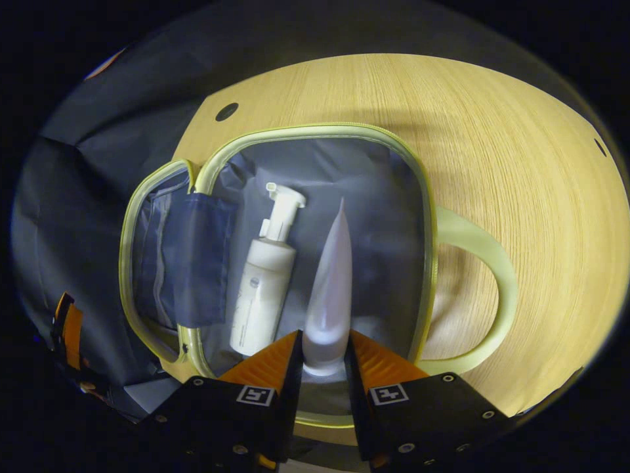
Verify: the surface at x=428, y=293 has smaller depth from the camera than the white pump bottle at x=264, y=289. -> Yes.
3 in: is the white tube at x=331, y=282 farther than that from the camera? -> Yes.
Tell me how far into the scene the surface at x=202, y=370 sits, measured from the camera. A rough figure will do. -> 16 cm.
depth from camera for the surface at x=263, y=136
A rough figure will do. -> 18 cm.
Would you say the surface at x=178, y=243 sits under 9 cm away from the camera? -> No.
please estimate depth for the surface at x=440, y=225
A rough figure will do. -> 13 cm.
